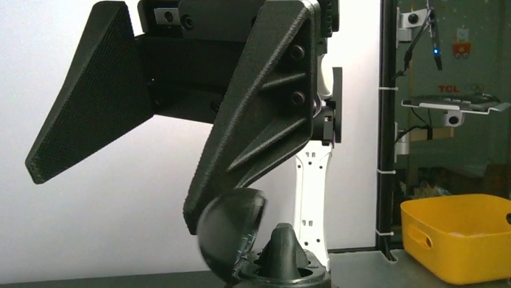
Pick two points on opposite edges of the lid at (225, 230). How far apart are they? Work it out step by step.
Real size ~ 1.8 cm
Edges: (198, 221), (254, 240)
Apparent size = sqrt((254 - 198)**2 + (240 - 221)**2) = 59 px
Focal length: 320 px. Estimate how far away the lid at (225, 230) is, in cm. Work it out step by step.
Depth = focal length * real size / apparent size = 320 * 1.8 / 59 = 9.8 cm
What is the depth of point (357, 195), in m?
0.800
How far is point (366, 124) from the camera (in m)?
0.781
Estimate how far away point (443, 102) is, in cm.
70.5
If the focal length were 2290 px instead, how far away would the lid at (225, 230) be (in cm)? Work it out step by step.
Depth = focal length * real size / apparent size = 2290 * 1.8 / 59 = 69.9 cm
